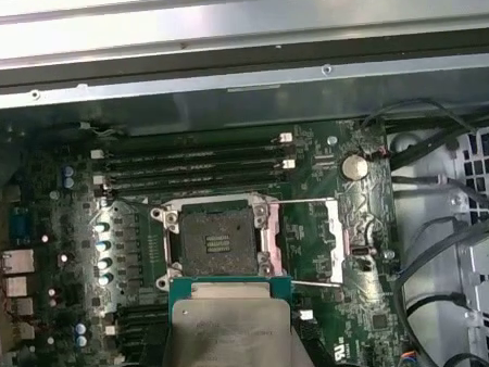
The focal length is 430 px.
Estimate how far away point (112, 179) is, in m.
0.344
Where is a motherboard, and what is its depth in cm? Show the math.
Location: (117, 214)
Edge pixels: (9, 262), (396, 250)
Apparent size = √((396 − 9)² + (262 − 250)²) = 387 px
Real size ≈ 29.7 cm
Distance = focal length × real size ÷ apparent size = 430 × 29.7 ÷ 387 = 33.0 cm
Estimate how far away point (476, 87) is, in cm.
28.7
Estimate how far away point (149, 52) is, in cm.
37.3
